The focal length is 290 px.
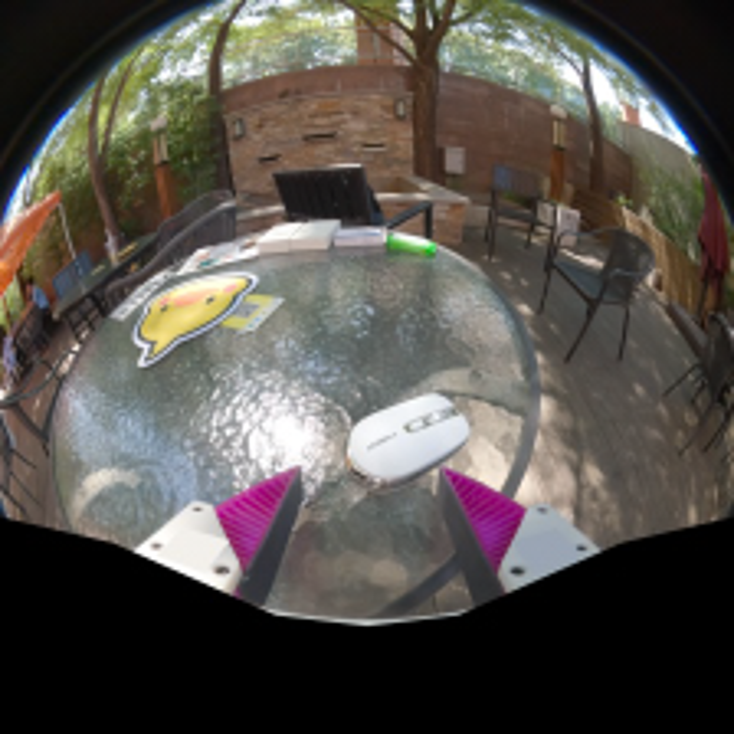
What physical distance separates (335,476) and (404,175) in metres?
4.344

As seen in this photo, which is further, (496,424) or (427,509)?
(496,424)

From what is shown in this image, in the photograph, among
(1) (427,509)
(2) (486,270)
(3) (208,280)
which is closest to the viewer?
(1) (427,509)

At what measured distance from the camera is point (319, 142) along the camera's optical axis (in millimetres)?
2978

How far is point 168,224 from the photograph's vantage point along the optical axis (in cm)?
152.6

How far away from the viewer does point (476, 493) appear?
121 millimetres

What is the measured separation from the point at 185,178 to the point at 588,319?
4.229 m

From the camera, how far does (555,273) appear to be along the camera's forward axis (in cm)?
207.9

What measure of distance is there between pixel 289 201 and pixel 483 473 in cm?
126.2

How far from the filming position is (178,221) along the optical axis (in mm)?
1621

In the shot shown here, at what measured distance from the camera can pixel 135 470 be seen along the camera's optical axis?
0.194 metres

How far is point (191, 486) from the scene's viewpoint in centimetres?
19.0

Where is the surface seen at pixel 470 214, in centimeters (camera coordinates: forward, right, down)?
(281.0, 117.9, -173.8)

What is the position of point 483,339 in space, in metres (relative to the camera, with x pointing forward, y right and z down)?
(0.317, 0.136, -0.032)

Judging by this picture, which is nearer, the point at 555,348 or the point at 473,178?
the point at 555,348

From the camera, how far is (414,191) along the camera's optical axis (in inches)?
108.30

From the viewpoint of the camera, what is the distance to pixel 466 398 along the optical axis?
256 mm

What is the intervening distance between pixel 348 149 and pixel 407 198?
6.652 feet

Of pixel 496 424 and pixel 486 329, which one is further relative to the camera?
pixel 486 329

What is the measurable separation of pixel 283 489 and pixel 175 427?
0.185m

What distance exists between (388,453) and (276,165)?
14.073 ft

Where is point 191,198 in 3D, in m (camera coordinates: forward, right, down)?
(2.660, -2.257, -2.156)

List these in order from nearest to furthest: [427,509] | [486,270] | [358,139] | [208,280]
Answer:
[427,509], [208,280], [486,270], [358,139]
